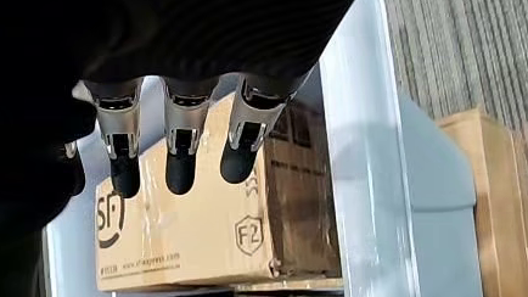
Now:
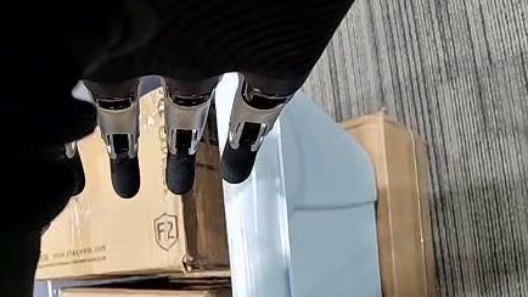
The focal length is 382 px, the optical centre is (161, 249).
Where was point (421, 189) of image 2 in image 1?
[522, 192]
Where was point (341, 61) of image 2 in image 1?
[418, 59]
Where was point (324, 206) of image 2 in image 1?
[426, 210]
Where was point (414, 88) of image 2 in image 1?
[506, 84]
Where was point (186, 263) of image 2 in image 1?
[273, 268]
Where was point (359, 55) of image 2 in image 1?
[440, 52]
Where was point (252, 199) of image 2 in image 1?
[369, 200]
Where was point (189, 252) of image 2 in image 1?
[276, 256]
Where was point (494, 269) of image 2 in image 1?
out of view
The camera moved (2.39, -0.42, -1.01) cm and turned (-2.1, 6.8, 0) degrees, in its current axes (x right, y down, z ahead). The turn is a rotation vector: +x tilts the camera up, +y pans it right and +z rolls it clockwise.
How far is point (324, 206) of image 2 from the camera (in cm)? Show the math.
In image 1: (426, 210)
Lens distortion: small
Corrected for the turn = (426, 210) rotated by (2.1, -6.8, 0) degrees = (365, 199)
Disparity in x = 365 − 324 = 41 px
Pixels from centre = 365 − 161 = 204 px
Depth = (focal length × move right − pixels from centre × move ahead) / disparity = (382 × 2.39 − 204 × (-1.01)) / 41 = (912.98 − (-206.04)) / 41 = 1119.02 / 41 = 27.3 cm
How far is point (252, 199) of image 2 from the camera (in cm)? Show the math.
In image 1: (369, 200)
Lens distortion: small
Corrected for the turn = (369, 200) rotated by (2.1, -6.8, 0) degrees = (314, 189)
Disparity in x = 314 − 252 = 62 px
Pixels from centre = 314 − 161 = 153 px
Depth = (focal length × move right − pixels from centre × move ahead) / disparity = (382 × 2.39 − 153 × (-1.01)) / 62 = (912.98 − (-154.53)) / 62 = 1067.51 / 62 = 17.2 cm
